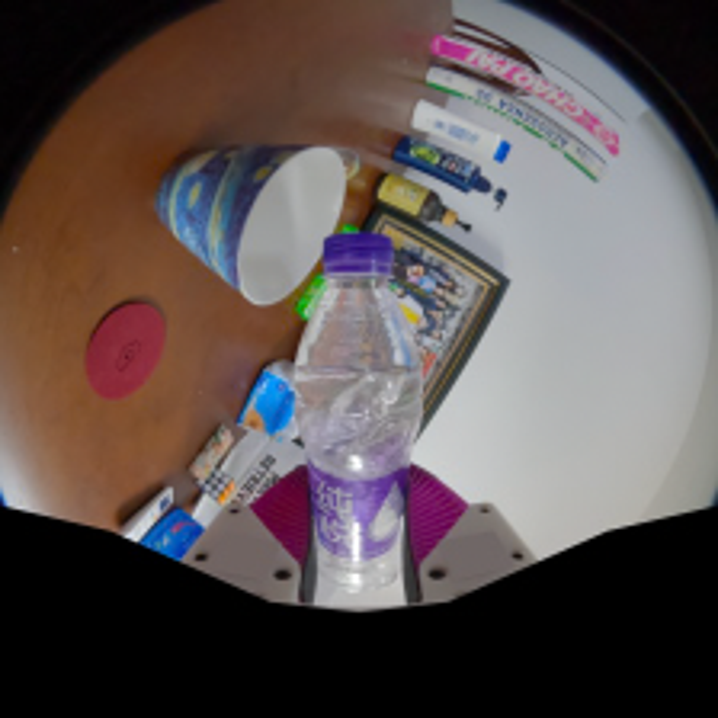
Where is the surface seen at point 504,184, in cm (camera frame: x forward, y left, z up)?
(54.4, -37.2, 44.6)

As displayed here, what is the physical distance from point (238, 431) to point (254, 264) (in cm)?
47.6

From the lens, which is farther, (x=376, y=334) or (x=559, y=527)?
(x=559, y=527)

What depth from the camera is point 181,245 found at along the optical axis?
175mm

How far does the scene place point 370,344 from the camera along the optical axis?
0.313 ft

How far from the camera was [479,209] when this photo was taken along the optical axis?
1.893 ft

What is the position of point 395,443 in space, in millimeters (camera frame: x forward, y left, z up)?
(101, -13, -32)

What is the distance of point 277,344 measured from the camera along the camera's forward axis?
492mm

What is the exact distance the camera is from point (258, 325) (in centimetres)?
38.6

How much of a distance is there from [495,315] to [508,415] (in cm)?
26.8

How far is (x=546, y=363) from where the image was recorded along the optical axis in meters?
0.621

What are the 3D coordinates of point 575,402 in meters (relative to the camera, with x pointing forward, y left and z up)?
(0.621, -0.620, -0.129)

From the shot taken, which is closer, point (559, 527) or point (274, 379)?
point (274, 379)

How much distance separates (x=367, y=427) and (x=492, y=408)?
0.680 m

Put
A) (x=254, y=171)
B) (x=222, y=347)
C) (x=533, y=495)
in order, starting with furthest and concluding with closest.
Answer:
(x=533, y=495)
(x=222, y=347)
(x=254, y=171)

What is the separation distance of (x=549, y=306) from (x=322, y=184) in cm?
68.3

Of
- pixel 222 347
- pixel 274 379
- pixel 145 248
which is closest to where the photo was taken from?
pixel 145 248

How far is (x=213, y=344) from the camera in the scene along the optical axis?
299 mm

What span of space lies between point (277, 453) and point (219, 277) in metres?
0.426

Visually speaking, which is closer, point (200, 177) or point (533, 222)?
point (200, 177)

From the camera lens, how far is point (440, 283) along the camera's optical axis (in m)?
0.582

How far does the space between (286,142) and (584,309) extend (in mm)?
777

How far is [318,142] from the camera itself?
244 mm
